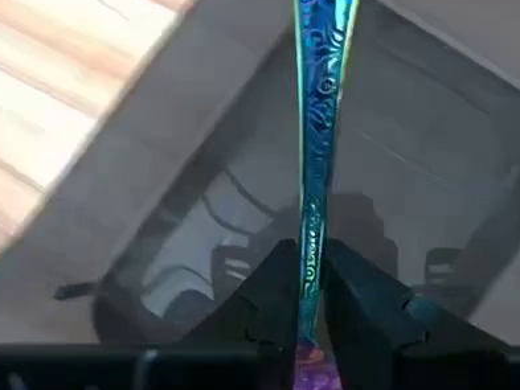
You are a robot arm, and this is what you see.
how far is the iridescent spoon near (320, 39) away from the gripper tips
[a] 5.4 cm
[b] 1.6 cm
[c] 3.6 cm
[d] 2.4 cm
[a] 5.4 cm
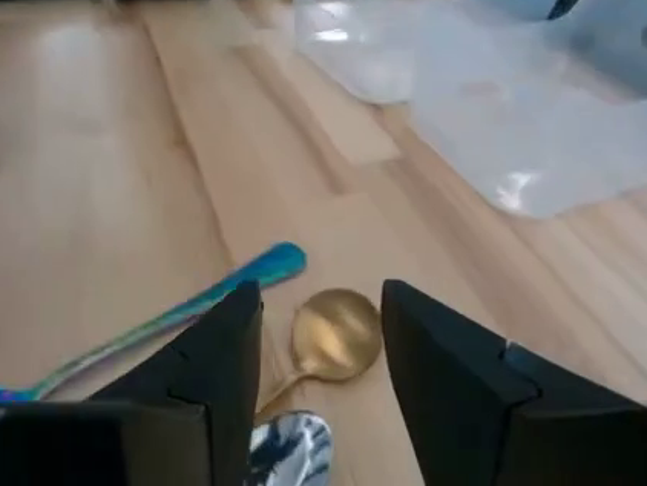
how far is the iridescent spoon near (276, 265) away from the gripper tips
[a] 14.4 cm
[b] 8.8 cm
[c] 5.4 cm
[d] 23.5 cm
[a] 14.4 cm
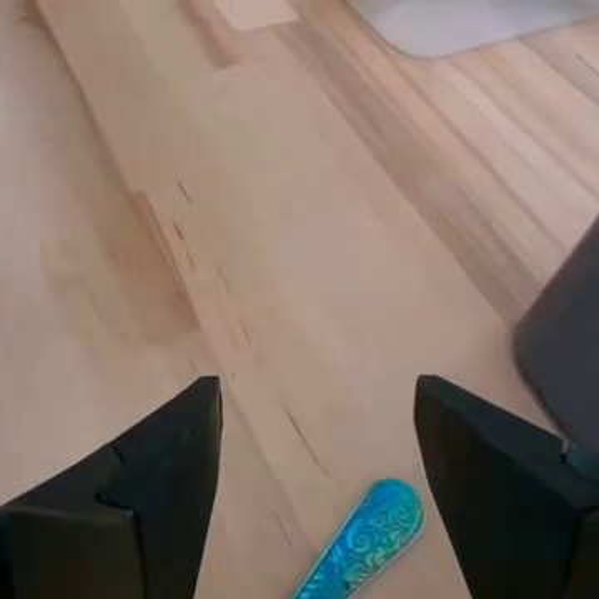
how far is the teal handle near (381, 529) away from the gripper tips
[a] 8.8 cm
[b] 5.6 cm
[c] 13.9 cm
[a] 8.8 cm
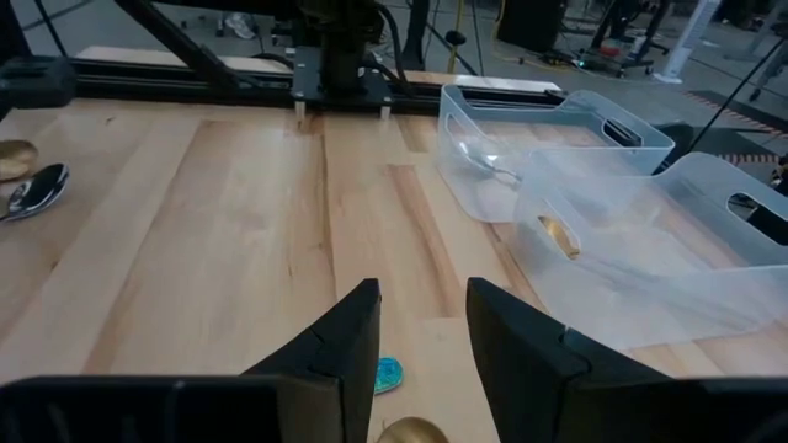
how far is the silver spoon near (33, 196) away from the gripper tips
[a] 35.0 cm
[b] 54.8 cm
[a] 35.0 cm
